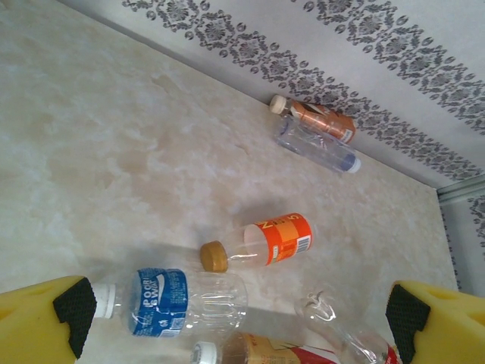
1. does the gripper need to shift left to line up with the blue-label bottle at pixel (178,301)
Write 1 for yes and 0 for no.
1
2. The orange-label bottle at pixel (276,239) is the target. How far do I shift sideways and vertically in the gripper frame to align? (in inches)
1.9 right and 6.2 down
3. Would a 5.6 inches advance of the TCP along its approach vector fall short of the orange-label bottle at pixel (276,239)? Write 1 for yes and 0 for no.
1
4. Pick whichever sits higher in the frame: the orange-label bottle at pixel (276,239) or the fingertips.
the orange-label bottle at pixel (276,239)
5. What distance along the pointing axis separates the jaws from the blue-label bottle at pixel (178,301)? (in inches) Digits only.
5.6
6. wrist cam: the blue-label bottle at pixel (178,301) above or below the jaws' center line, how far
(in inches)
6.2 down
